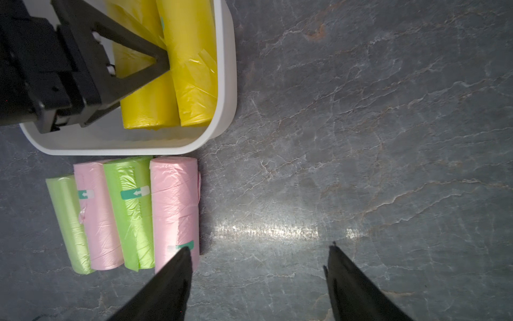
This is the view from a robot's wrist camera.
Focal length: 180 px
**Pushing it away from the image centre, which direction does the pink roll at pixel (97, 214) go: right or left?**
left

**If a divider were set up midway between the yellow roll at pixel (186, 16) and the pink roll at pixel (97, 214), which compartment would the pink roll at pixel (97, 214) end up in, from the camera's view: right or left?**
left

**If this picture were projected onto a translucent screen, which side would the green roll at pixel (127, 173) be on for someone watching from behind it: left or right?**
right

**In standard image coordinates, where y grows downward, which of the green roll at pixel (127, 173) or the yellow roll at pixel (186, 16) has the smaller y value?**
the yellow roll

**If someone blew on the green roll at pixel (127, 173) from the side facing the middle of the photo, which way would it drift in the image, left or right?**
left

